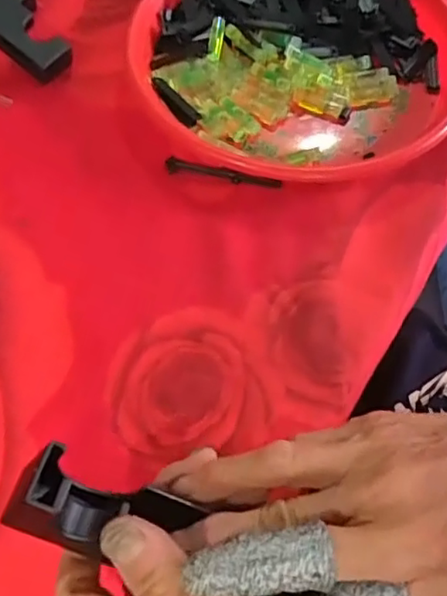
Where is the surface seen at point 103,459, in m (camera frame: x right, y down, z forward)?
(-0.060, 0.082, 0.332)

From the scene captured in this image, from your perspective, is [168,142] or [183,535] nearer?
[183,535]

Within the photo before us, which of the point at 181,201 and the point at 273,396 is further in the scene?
the point at 181,201

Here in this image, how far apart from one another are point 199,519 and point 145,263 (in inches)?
6.61

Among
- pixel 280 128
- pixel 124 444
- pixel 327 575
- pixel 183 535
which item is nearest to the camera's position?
pixel 327 575

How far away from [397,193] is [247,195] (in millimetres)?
101

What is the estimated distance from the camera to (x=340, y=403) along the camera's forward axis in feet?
1.126

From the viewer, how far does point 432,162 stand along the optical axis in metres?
0.401

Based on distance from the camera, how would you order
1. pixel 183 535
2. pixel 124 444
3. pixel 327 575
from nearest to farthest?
1. pixel 327 575
2. pixel 183 535
3. pixel 124 444

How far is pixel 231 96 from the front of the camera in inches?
17.08

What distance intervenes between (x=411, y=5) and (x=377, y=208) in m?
0.195

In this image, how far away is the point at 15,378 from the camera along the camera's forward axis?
1.176ft

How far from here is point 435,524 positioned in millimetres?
232

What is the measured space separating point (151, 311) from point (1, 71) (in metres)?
0.231

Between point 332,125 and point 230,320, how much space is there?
169 millimetres

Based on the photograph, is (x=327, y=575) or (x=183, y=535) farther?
(x=183, y=535)

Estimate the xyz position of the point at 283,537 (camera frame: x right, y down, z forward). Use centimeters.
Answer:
(2.2, 8.5, 22.7)

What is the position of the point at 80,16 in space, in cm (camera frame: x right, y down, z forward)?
(-11.4, -22.5, 48.8)

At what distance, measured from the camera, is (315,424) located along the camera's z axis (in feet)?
1.101

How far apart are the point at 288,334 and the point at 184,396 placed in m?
0.068

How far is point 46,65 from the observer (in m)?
0.440

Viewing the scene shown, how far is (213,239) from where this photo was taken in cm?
38.8

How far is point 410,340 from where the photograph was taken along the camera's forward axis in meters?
0.462
